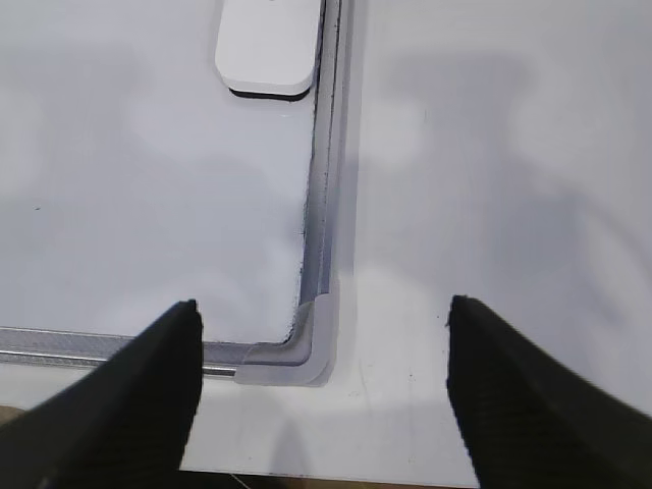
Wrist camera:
distance from the spot at (128,85) to the spot at (250,355)?
a. 9 centimeters
b. 20 centimeters
c. 2 centimeters
d. 4 centimeters
b. 20 centimeters
whats closer to the camera the spot at (514,371) or the spot at (128,85)
a. the spot at (514,371)
b. the spot at (128,85)
a. the spot at (514,371)
In this picture, how far from the camera is the spot at (350,420)?
a. 26 centimeters
b. 7 centimeters
c. 13 centimeters
a. 26 centimeters
Is the spot at (250,355) farther from the camera than the spot at (233,71), or is it the other way around?
a. the spot at (250,355)
b. the spot at (233,71)
b. the spot at (233,71)
Depth of the spot at (319,462) from the viewer?
a. 25 centimeters
b. 17 centimeters
c. 11 centimeters
a. 25 centimeters
Does the gap between the lens and the spot at (255,217) exceed 59 centimeters?
a. Yes
b. No
b. No
